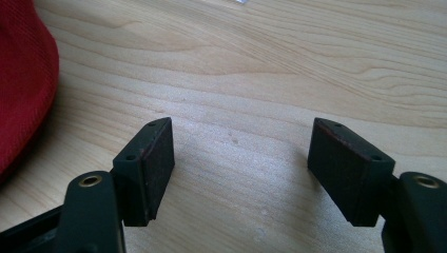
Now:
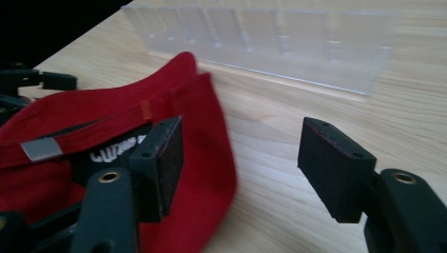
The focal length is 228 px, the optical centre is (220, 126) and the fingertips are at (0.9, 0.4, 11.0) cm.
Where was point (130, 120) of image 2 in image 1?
out of view
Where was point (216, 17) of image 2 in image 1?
out of view
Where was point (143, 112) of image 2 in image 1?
out of view
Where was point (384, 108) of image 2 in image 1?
[257, 16]
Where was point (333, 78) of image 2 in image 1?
out of view
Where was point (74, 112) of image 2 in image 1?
out of view
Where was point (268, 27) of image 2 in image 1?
out of view
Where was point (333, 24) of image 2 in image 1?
out of view
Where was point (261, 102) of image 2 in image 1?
[126, 7]
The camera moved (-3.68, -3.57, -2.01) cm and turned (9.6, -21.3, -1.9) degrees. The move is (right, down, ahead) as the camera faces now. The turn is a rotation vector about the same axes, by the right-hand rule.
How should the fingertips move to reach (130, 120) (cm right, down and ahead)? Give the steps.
Same point in image 1: out of view, so can't triangulate
Estimated depth ≈ 21.4 cm
Right of the camera = (x − centre x) × depth / focal length = (130 − 220) × 21.4 / 228 = -8.4 cm
Down from the camera = (y − centre y) × depth / focal length = (120 − 126) × 21.4 / 228 = -0.6 cm
From the fingertips = (right, down, depth) − fingertips = (-8.4, -0.6, 21.4) − (0.9, 0.4, 11.0) = (-9.3, -1.0, 10.4) cm
Would closing now pinch that exact spot? no
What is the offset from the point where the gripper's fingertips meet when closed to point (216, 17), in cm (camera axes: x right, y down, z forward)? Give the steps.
Same point in image 1: out of view, so can't triangulate
Estimated depth ≈ 20.8 cm
Right of the camera = (x − centre x) × depth / focal length = (216 − 220) × 20.8 / 228 = -0.4 cm
Down from the camera = (y − centre y) × depth / focal length = (17 − 126) × 20.8 / 228 = -9.9 cm
From the fingertips = (right, down, depth) − fingertips = (-0.4, -9.9, 20.8) − (0.9, 0.4, 11.0) = (-1.3, -10.3, 9.8) cm
Would closing now pinch that exact spot? no
